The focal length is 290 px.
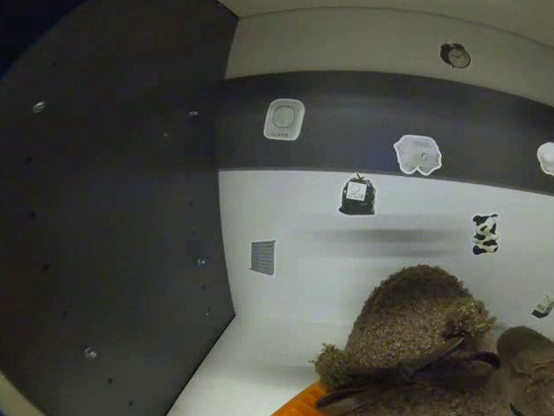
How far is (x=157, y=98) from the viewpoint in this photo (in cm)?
19.2

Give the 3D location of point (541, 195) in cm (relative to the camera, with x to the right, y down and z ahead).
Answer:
(27.1, -3.0, 19.8)

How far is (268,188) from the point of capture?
298mm

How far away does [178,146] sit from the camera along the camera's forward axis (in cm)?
23.3

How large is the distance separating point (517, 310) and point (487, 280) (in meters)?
0.079

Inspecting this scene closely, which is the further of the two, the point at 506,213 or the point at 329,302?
the point at 329,302

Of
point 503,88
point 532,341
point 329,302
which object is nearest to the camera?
point 532,341

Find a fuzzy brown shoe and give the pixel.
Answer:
(417, 353)

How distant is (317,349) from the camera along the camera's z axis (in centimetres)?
26.5

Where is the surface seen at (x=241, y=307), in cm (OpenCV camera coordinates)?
(-5.3, 14.6, 34.8)

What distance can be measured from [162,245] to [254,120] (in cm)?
16.6

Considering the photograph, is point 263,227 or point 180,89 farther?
point 263,227

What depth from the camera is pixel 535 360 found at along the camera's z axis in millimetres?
115

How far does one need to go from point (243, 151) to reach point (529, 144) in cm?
30.2

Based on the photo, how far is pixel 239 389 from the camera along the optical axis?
20.8 centimetres

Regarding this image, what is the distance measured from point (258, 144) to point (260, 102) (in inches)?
2.04

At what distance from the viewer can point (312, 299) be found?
0.314 meters

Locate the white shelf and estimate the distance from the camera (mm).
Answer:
(227, 384), 216 mm

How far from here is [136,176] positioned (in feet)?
0.611
